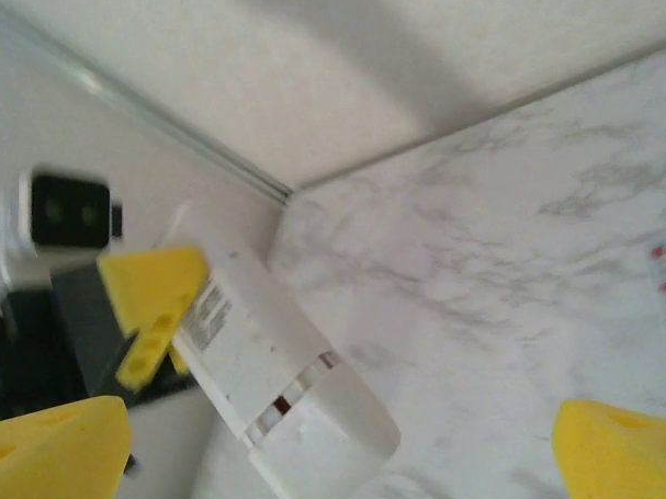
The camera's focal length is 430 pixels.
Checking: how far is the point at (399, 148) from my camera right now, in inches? 29.2 inches
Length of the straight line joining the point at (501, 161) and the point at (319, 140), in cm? 34.5 centimeters
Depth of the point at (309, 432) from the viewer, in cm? 14.8 centimeters
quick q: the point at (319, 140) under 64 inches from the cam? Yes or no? Yes
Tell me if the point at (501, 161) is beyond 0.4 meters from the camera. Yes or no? Yes
